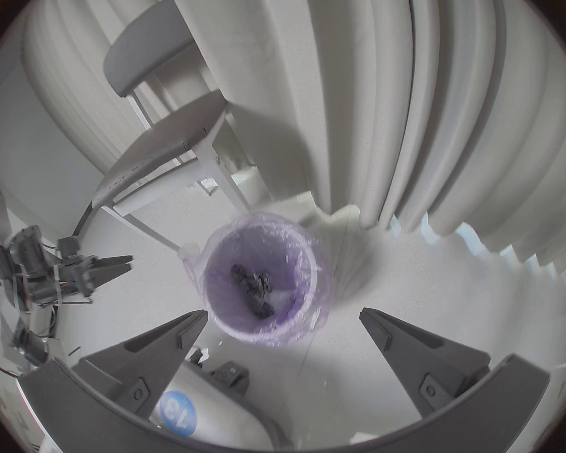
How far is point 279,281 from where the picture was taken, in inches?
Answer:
14.4 in
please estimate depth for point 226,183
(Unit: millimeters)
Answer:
308 mm
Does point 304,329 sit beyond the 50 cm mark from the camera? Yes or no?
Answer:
No
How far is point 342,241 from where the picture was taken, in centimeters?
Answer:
53.0 cm
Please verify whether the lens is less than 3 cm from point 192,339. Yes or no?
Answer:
No
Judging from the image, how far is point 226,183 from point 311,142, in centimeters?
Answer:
22.9 cm
